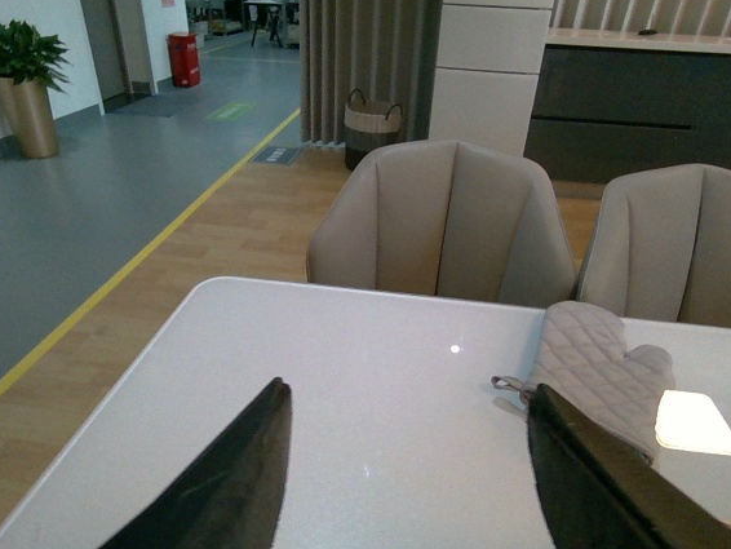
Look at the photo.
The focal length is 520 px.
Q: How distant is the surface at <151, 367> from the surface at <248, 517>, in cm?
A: 61.9cm
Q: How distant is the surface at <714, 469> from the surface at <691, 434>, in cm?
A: 4.5cm
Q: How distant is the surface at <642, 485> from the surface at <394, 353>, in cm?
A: 61.7cm
